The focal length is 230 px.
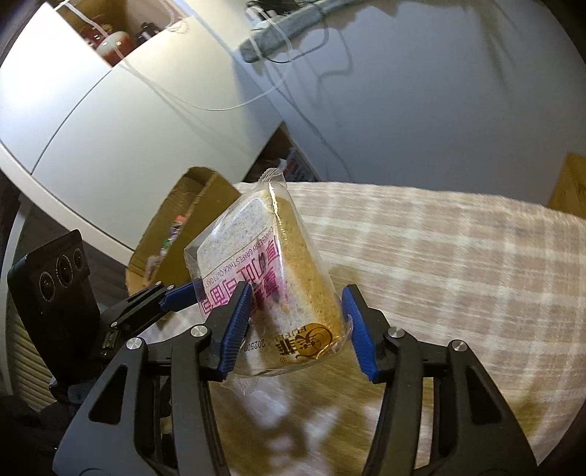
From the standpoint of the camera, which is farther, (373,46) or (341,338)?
(373,46)

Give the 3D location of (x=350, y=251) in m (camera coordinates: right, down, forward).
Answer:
(0.053, 0.019, 0.210)

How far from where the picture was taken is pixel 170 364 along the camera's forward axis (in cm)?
6.1

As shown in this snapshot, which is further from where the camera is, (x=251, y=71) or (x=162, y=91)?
(x=251, y=71)

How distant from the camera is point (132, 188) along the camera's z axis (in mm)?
424

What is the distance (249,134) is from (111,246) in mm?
515

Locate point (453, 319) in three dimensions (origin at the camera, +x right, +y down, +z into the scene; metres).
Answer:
(0.119, 0.066, 0.129)

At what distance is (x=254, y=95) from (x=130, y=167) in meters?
0.456

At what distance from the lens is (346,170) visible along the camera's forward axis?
85.6 centimetres

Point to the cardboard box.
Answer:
(190, 205)

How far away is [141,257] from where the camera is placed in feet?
1.301

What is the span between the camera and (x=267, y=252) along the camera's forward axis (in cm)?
12.2

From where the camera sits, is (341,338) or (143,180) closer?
(341,338)

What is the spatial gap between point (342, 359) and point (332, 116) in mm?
681

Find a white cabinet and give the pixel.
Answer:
(110, 128)

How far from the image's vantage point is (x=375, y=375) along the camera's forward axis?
0.203 feet

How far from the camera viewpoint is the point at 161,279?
286 millimetres

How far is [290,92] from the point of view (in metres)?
0.620

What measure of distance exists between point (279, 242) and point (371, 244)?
4.49 inches
